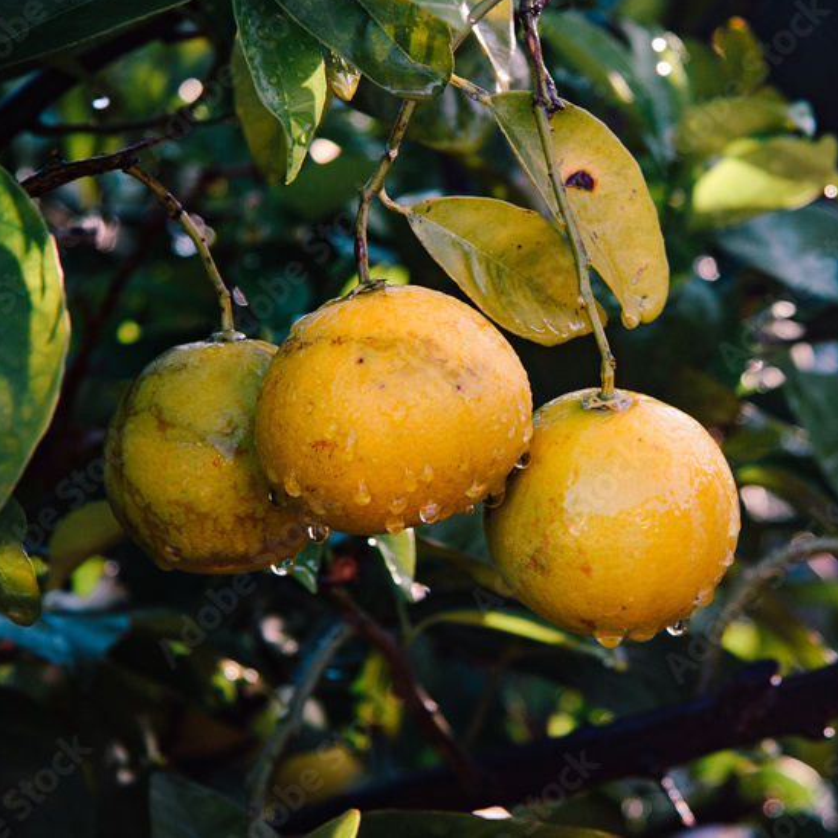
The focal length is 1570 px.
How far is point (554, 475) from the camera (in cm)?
42.1
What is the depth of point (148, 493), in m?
0.43
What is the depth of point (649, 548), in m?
0.41
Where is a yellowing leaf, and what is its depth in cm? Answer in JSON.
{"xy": [596, 199], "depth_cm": 44.3}
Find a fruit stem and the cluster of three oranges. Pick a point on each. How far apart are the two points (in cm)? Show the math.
Fruit stem: pixel (577, 249), depth ≈ 41.2 cm
Cluster of three oranges: pixel (422, 458), depth ≈ 39.6 cm
Gap in the image plane ≈ 6.6 cm
Depth gap = 41.2 − 39.6 = 1.6 cm
Straight-line distance = √(gap in the image plane² + depth gap²) = √(6.6² + 1.6²) = 6.8 cm
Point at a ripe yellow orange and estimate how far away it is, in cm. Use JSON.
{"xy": [393, 409], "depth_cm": 39.6}
